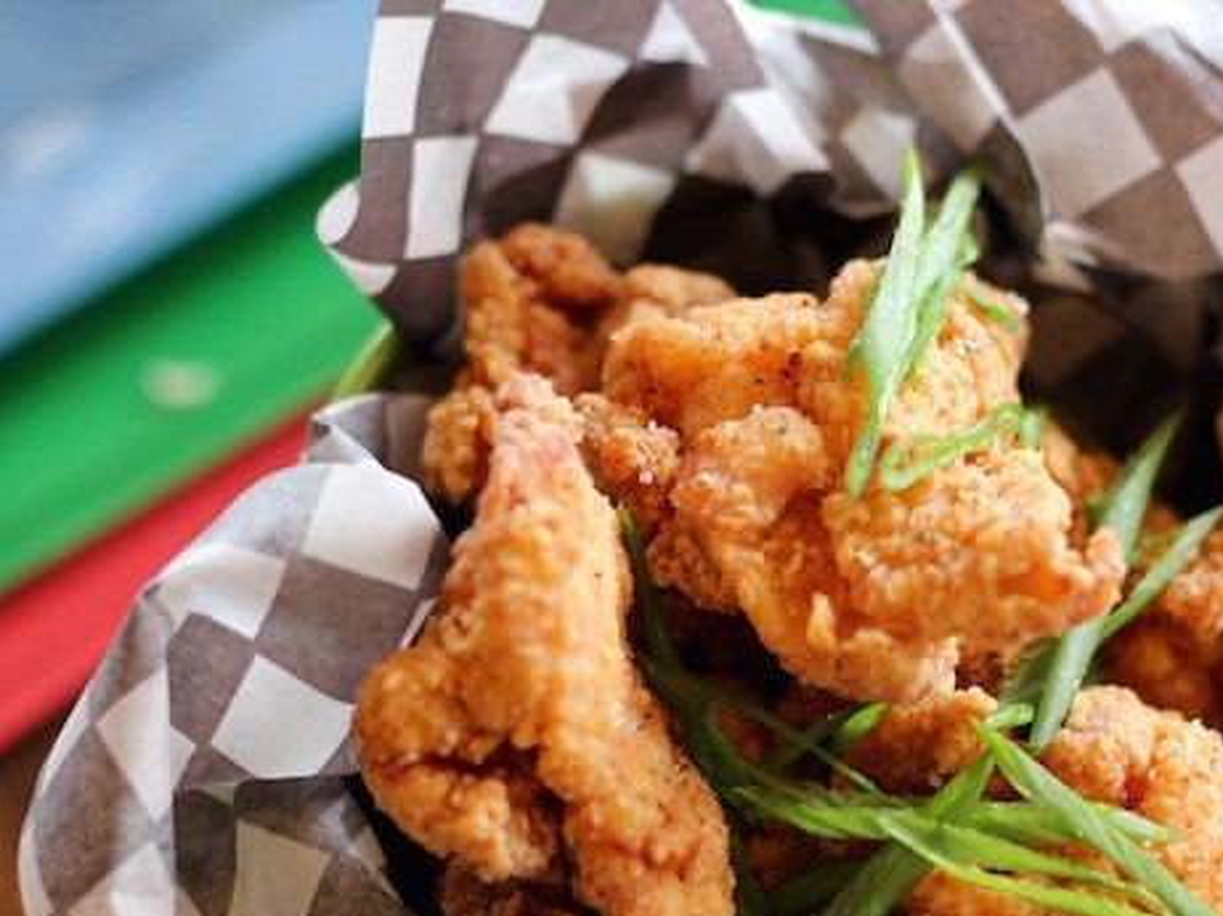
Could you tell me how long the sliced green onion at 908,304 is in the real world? 4.5 cm
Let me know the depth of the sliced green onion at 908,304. 40.5 cm
